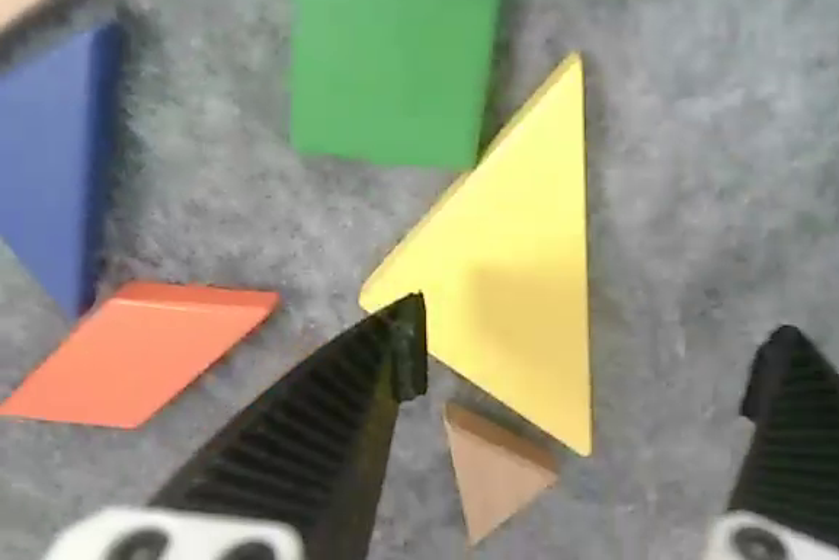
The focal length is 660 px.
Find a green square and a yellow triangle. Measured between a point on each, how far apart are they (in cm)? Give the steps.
Green square: pixel (388, 58), depth ≈ 12.2 cm
Yellow triangle: pixel (516, 262), depth ≈ 14.0 cm
Offset across the image ≈ 4.7 cm
Depth offset = 14.0 − 12.2 = 1.8 cm
Distance = √(offset across the image² + depth offset²) = √(4.7² + 1.8²) = 5.0 cm
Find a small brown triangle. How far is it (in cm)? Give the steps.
Position in the image: (495, 472)
Opposite edges: (455, 474), (553, 455)
Span in the image = √((553 − 455)² + (474 − 455)²) = 100 px
Actual span ≈ 2.6 cm
Distance from the camera = focal length × actual span ÷ span in the image = 660 × 2.6 ÷ 100 = 17.2 cm
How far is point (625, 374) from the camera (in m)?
0.163
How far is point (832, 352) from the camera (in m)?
0.161
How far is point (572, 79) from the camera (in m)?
0.123
